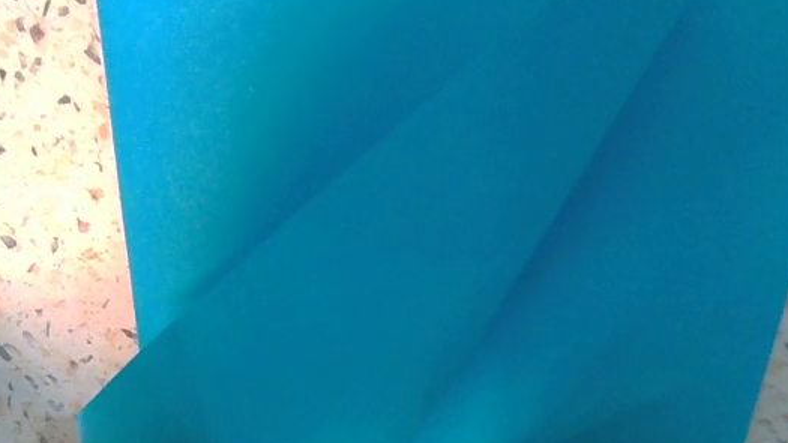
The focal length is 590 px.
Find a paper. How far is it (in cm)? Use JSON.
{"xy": [464, 227], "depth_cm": 7.6}
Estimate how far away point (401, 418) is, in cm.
8.8
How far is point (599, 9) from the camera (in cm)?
6.4
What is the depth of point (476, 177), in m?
0.073
